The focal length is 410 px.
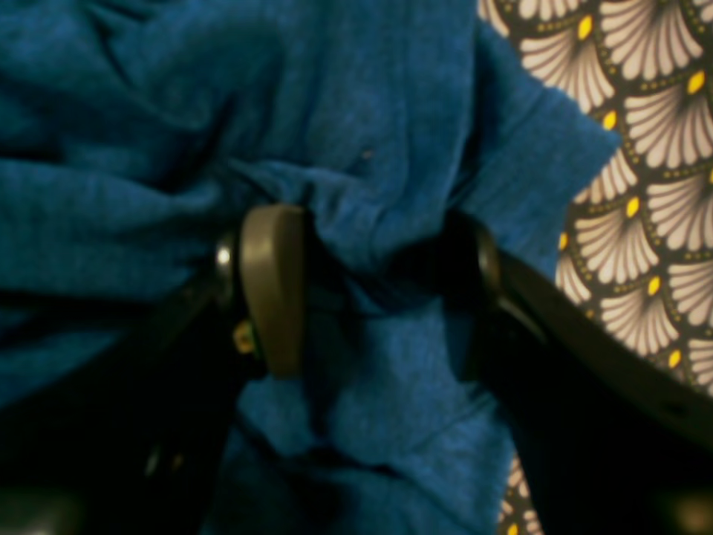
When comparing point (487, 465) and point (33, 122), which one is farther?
point (487, 465)

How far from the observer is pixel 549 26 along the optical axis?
4.38 inches

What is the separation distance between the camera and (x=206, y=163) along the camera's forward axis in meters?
0.093

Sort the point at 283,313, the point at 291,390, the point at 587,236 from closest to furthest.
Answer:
the point at 283,313
the point at 291,390
the point at 587,236

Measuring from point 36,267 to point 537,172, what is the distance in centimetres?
11.2

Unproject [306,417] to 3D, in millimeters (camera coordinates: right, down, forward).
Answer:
(-12, 37, 101)

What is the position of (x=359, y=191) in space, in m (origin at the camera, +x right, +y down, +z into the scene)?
(0.001, -0.018, 0.094)

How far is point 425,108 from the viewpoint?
0.295 feet

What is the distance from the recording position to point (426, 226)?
0.300 feet

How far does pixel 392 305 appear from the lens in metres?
0.100

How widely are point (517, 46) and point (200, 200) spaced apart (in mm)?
94

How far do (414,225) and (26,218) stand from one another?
0.264ft

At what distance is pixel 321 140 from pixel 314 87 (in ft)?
0.037

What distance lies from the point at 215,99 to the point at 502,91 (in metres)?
0.063

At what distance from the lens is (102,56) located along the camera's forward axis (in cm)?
8.1

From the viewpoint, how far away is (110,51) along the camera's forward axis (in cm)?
8.2

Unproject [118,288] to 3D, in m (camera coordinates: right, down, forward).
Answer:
(-0.053, 0.005, 0.092)

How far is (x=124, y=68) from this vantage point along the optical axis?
8.2 centimetres

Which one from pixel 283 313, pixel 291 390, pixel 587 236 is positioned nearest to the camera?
pixel 283 313

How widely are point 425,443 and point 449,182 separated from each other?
0.066 metres

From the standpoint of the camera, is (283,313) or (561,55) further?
(561,55)

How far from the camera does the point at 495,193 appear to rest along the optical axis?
0.313 feet
